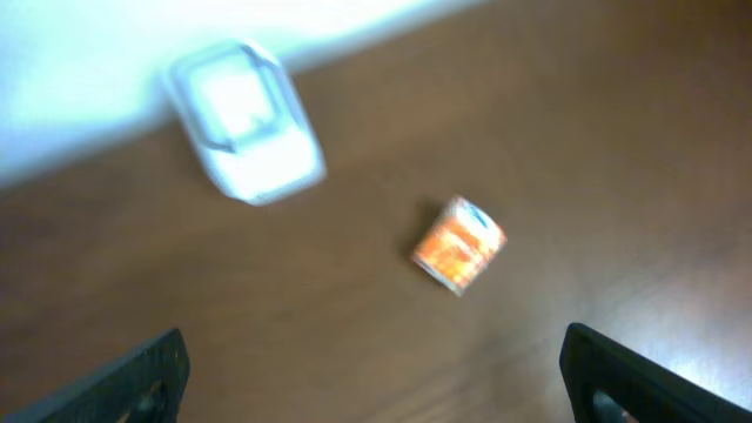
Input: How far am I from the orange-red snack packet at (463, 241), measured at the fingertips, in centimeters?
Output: about 26.1 centimeters
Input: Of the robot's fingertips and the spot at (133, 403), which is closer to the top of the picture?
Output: the robot's fingertips
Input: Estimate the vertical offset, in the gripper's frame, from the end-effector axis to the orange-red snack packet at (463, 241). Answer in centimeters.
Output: 10.3 centimeters down
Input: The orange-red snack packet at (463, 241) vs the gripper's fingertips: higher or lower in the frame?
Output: higher
